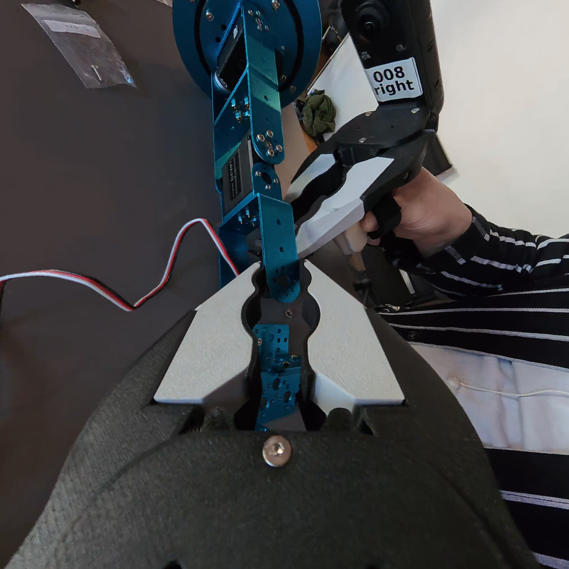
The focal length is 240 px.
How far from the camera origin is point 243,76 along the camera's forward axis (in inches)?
6.19

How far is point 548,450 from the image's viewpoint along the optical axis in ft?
0.62

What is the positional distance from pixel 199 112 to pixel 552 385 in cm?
40.5

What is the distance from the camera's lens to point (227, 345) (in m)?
0.08

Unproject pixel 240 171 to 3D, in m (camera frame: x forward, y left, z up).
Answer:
(0.155, 0.028, 0.074)

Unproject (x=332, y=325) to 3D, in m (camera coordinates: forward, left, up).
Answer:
(0.087, -0.017, -0.015)

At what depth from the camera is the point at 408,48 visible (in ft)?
0.50

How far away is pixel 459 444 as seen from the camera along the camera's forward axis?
54 millimetres

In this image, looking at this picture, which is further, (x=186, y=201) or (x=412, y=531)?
(x=186, y=201)

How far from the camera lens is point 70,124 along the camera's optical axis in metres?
0.15

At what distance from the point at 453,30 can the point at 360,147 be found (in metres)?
2.80

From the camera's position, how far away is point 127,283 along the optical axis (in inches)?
5.40

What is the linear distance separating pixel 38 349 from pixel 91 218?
0.07 m

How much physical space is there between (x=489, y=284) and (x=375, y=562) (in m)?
0.36

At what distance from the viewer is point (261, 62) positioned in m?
0.16

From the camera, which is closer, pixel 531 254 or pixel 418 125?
pixel 418 125

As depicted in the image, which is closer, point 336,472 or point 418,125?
point 336,472

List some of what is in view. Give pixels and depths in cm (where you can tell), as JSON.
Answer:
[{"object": "blue bracket", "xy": [278, 246], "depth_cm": 13.7}, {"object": "smaller perforated blue plate", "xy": [275, 378], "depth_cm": 14.5}, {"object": "dark table", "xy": [92, 184], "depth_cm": 14.5}, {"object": "clear bag", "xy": [83, 52]}]
